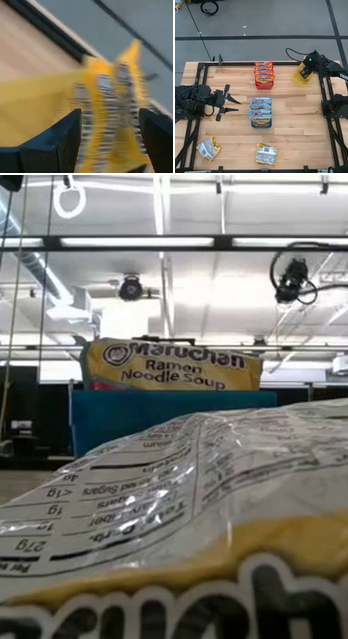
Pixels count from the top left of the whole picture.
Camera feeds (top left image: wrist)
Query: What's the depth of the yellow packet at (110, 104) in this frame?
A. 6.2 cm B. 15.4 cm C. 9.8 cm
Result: B
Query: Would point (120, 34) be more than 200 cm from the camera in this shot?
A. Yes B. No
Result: B
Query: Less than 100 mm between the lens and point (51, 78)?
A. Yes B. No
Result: B
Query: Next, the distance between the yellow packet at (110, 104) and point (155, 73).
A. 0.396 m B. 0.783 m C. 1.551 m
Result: C
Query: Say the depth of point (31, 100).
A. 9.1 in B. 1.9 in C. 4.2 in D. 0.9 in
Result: A
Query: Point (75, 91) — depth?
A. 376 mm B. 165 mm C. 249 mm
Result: B
